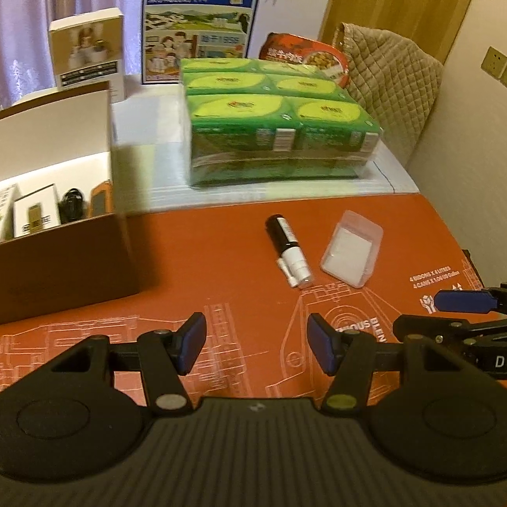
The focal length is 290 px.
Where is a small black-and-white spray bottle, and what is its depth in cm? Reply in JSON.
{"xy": [288, 250], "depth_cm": 31.3}
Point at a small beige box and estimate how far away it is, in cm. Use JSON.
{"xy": [88, 51], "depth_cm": 35.6}
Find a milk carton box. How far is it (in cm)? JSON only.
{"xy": [195, 39], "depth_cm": 46.8}
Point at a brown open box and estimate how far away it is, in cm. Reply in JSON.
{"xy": [43, 250], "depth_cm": 16.8}
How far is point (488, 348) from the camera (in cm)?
9.9
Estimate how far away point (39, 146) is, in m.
0.312
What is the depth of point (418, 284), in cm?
33.7
